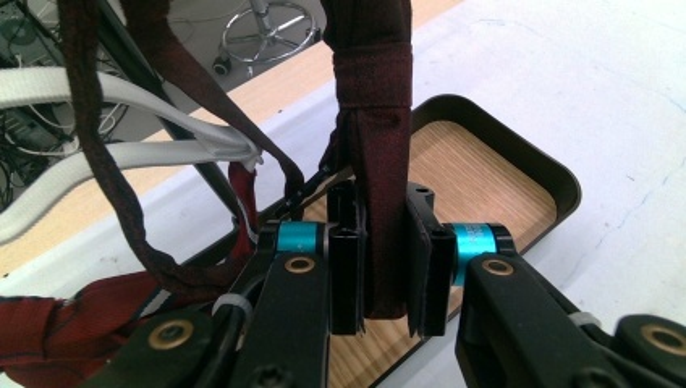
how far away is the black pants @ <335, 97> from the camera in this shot Not found.
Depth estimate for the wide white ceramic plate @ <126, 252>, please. Not found.
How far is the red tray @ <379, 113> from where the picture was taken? Red tray not visible.
